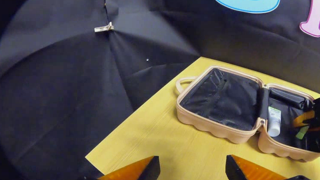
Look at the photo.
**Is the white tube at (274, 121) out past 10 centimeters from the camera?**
Yes

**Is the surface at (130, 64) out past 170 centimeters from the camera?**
No

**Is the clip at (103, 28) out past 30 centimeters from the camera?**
Yes

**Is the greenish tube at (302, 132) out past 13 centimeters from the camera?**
Yes

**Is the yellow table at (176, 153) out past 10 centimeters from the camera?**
Yes

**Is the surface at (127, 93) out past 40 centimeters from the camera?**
Yes

